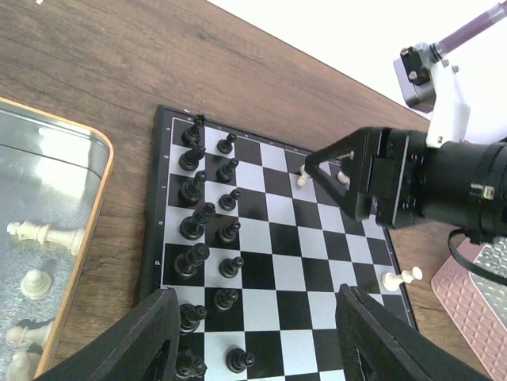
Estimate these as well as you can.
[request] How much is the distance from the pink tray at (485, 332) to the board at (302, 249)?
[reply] 253 millimetres.
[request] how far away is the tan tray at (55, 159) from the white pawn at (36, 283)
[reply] 95 millimetres.
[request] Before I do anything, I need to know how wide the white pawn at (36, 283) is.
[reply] 16 millimetres.
